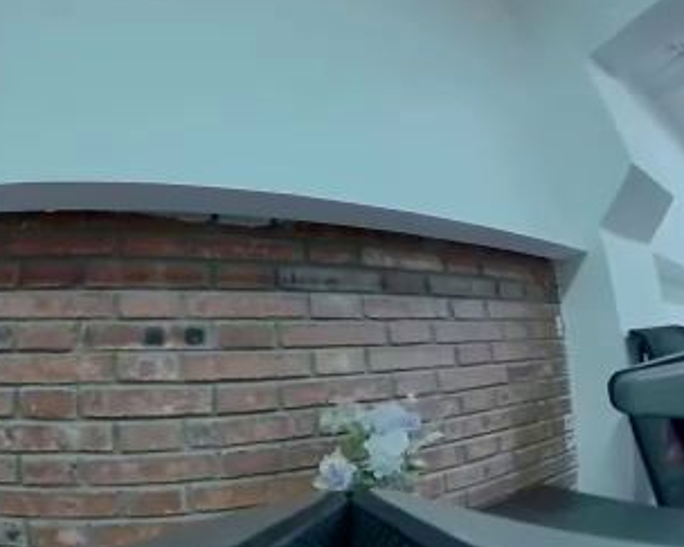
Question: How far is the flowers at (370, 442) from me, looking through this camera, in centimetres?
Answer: Approximately 48.9 centimetres.

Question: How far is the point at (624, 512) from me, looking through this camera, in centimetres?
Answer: Approximately 48.8 centimetres.

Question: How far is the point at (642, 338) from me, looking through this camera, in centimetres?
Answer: Approximately 75.6 centimetres.

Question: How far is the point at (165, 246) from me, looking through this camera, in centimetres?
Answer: Approximately 58.6 centimetres.

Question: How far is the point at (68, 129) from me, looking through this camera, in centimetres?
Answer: Approximately 44.5 centimetres.

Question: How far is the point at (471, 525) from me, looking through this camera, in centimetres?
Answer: Approximately 7.5 centimetres.

